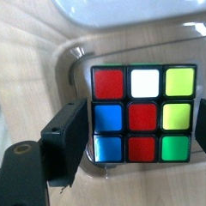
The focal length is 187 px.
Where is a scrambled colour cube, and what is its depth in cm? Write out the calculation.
Position in the image: (141, 114)
Endpoints: (92, 113), (192, 113)
Size in pixels = 192 - 92 = 100 px
True size ≈ 4.6 cm
Depth = focal length * true size / size in pixels = 187 * 4.6 / 100 = 8.6 cm
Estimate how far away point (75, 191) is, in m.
0.179
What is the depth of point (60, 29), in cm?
14.7
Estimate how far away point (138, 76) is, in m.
0.082
